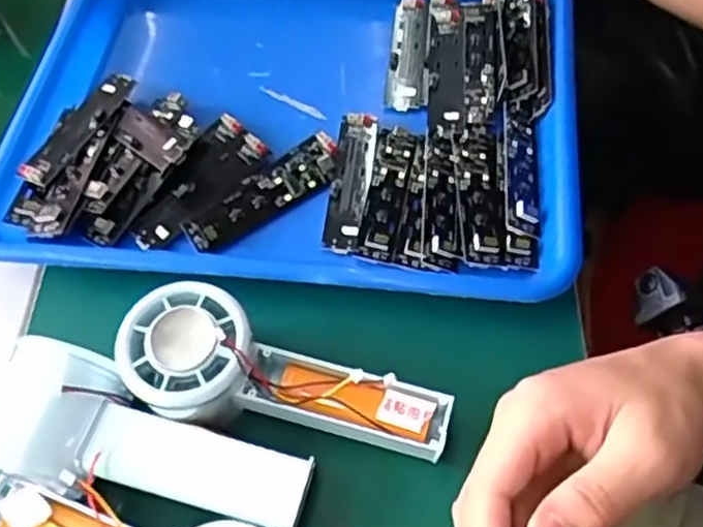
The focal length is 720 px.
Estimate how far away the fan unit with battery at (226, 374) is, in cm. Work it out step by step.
Endpoints: (116, 337), (454, 403)
Actual size ≈ 15.7 cm
Apparent size = √((454 − 116)² + (403 − 337)²) = 344 px
Distance from the camera = focal length × actual size ÷ apparent size = 720 × 15.7 ÷ 344 = 32.9 cm
